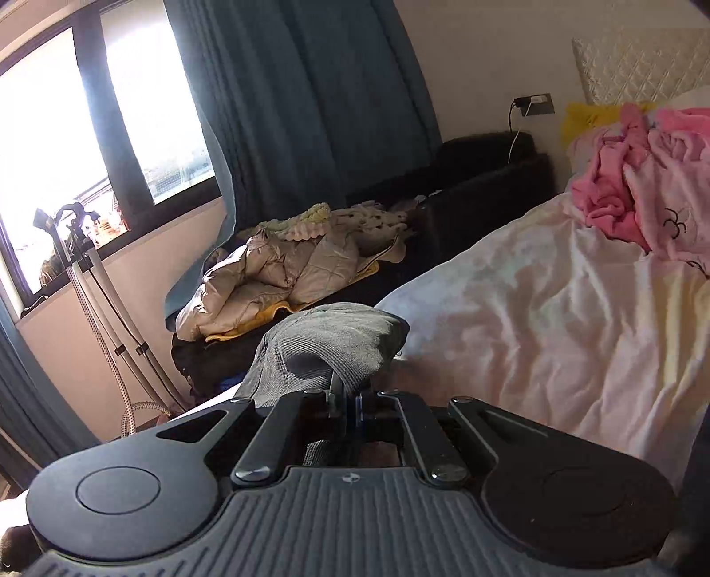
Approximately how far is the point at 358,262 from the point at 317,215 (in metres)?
0.20

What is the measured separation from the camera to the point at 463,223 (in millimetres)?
935

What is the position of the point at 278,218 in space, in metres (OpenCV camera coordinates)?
(-0.306, -0.330, 1.348)

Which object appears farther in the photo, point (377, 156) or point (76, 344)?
point (377, 156)

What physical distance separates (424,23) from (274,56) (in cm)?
79.4

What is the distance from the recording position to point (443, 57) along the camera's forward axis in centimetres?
130.1

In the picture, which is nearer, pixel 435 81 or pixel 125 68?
pixel 125 68

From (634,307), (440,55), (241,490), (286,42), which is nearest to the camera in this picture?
(241,490)

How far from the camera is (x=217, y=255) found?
3.662ft

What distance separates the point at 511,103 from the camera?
1.09 metres

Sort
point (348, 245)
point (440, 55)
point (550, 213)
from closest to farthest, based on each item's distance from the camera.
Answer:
point (550, 213), point (348, 245), point (440, 55)

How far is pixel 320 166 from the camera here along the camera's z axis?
138.5cm

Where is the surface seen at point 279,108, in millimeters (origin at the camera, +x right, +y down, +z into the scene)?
(-307, -809, 1243)

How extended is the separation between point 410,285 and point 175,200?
1.27 m

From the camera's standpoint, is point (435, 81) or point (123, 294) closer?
point (123, 294)

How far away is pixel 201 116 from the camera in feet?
3.61

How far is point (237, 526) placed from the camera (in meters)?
0.04

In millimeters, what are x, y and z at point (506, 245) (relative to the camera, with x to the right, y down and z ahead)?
(244, -81, 479)

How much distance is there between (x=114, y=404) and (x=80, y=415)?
23.5 cm

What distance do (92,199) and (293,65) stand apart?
112.9 cm

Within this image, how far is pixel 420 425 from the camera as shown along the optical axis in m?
0.08

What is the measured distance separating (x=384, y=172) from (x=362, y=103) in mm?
371

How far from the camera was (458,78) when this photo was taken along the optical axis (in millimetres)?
1308
